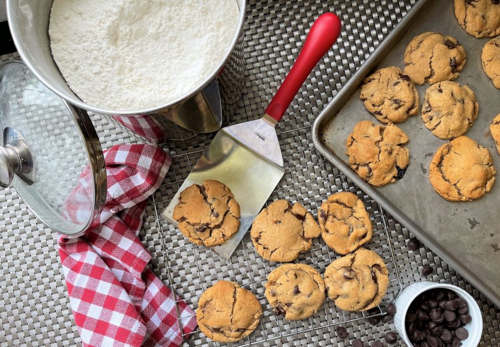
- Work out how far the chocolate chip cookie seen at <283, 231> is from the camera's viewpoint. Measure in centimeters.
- The camera depth at the chocolate chip cookie seen at <283, 231> is 69.3 centimeters.
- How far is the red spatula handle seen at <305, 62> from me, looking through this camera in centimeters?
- The distance between the lens and the red spatula handle seen at <305, 62> is 64.1 centimeters.
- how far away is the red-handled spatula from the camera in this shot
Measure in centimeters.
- The distance between the lens and the red-handled spatula is 69.6 centimeters.
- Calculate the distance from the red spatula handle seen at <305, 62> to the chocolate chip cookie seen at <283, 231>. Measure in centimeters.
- The red spatula handle seen at <305, 62> and the chocolate chip cookie seen at <283, 231> are 18.5 centimeters apart.
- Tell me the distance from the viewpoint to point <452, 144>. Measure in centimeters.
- Looking through the camera, point <452, 144> is about 70.5 centimeters away.
